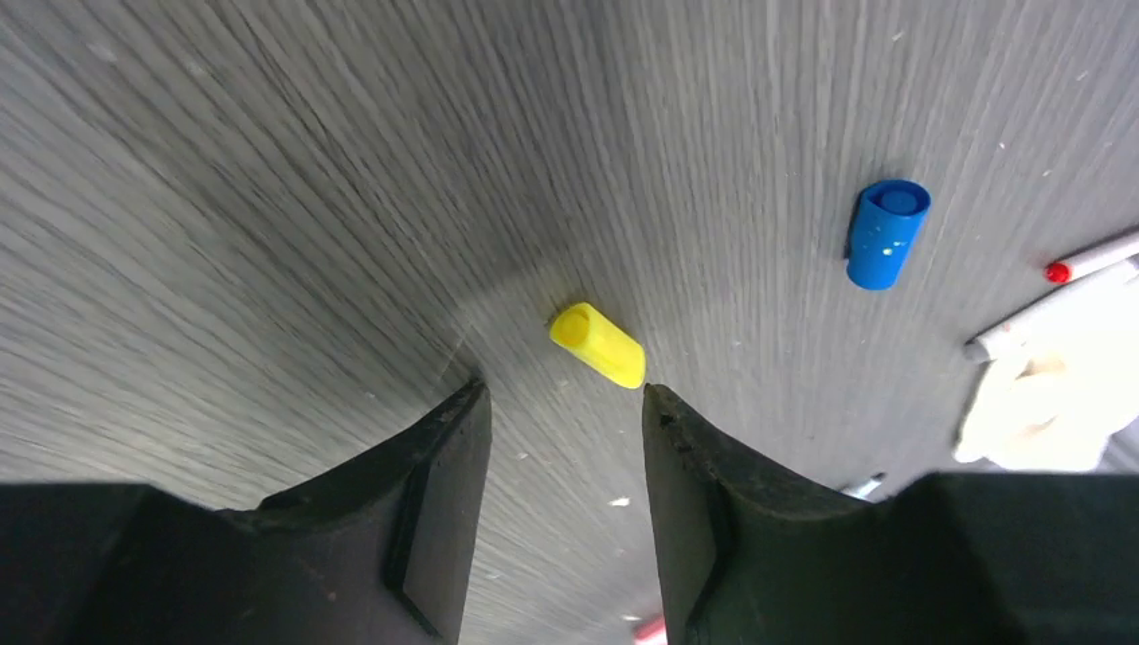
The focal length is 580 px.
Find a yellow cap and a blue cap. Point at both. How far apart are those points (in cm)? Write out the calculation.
Yellow cap: at (583, 329), depth ≈ 13.9 cm
Blue cap: at (895, 202), depth ≈ 15.5 cm
Offset in the image plane ≈ 9.1 cm
Depth offset = 15.5 - 13.9 = 1.6 cm
Distance = √(offset in the image plane² + depth offset²) = √(9.1² + 1.6²) = 9.2 cm
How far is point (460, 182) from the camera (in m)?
0.104
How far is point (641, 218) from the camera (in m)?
0.130
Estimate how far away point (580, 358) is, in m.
0.146
